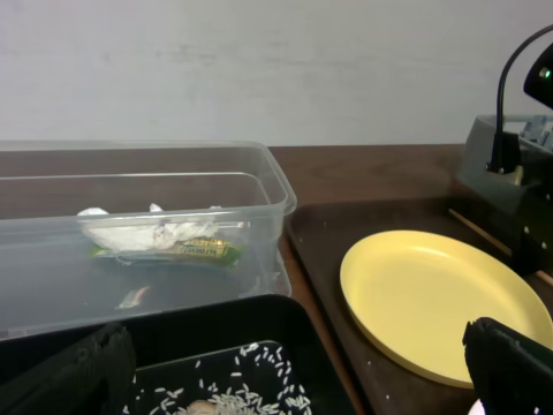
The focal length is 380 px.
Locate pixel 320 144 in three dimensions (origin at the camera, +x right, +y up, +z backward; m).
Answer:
(0.078, 0.109, -0.650)

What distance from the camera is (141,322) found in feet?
0.829

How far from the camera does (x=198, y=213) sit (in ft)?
0.857

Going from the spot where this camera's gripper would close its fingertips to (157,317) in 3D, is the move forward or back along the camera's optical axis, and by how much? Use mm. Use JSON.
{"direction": "forward", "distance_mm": 161}

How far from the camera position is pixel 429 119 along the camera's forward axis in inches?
26.87

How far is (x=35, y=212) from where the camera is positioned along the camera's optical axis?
35.7 cm

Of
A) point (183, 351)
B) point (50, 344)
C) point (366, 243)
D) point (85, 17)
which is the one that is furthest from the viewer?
point (85, 17)

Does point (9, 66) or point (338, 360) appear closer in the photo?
point (338, 360)

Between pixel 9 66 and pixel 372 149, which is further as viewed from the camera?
pixel 372 149

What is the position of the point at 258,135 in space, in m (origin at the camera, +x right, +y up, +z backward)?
(-0.028, 0.117, -0.612)

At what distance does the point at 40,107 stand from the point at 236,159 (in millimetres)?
320

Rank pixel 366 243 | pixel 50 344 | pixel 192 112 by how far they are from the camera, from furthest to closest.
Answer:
pixel 192 112 > pixel 366 243 > pixel 50 344

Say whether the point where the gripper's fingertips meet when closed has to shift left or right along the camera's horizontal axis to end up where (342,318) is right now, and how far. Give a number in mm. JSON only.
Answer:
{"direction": "right", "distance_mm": 53}

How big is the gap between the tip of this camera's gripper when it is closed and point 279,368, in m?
0.193

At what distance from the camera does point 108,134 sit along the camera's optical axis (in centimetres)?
55.2

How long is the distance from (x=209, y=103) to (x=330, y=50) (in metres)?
0.201

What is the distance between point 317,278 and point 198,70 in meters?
0.352

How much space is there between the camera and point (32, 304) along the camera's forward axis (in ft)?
0.903

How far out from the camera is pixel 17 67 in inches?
18.98

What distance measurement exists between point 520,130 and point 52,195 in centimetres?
66.3

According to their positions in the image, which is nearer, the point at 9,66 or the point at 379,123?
the point at 9,66

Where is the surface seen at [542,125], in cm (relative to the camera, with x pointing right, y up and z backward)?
(44.0, 13.7, -59.2)

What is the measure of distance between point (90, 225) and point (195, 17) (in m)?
0.367

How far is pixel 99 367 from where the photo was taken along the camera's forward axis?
81 millimetres

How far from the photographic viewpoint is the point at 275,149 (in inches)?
24.59

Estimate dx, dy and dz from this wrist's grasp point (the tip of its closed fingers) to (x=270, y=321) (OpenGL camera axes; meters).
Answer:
(-0.009, -0.052, -0.189)

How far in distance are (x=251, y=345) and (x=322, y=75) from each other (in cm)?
44.4
